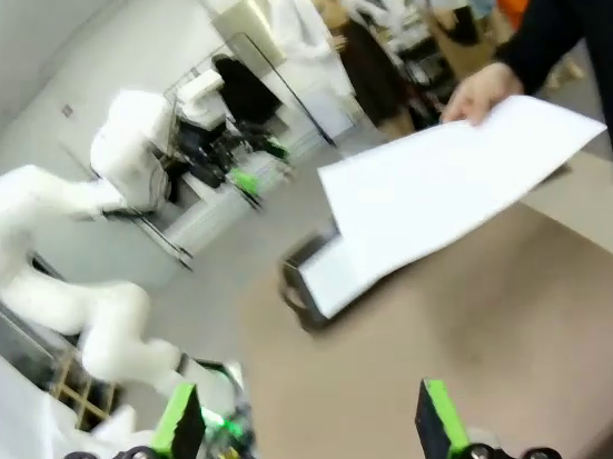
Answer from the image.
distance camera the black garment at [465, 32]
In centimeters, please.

154.5

